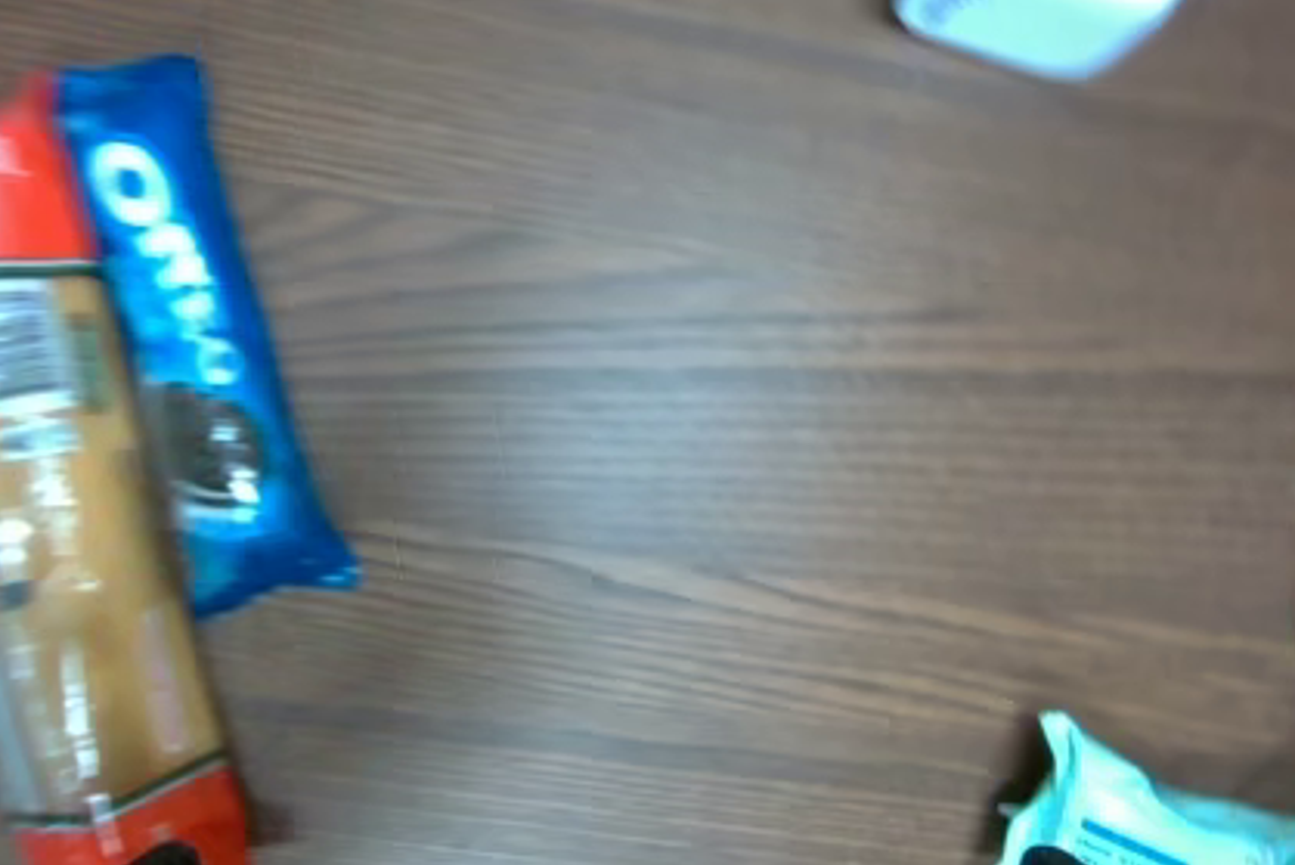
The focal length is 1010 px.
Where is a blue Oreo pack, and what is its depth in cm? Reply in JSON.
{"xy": [264, 544], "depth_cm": 35.3}
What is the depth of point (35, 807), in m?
0.33
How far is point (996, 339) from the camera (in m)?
0.42
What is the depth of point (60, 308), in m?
0.33
